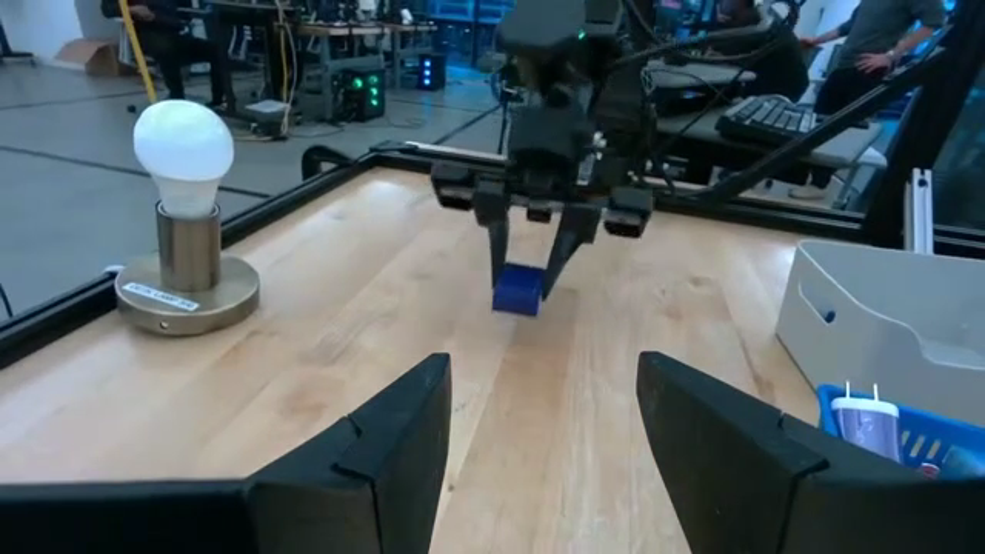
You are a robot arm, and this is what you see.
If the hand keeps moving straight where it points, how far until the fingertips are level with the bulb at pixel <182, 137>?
23.9 cm

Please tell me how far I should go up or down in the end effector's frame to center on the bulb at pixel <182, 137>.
3.4 cm up

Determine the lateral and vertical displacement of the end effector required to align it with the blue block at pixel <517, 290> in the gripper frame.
0.5 cm to the right, 7.7 cm down

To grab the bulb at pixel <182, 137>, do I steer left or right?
left

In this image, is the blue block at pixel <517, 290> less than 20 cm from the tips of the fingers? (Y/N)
N

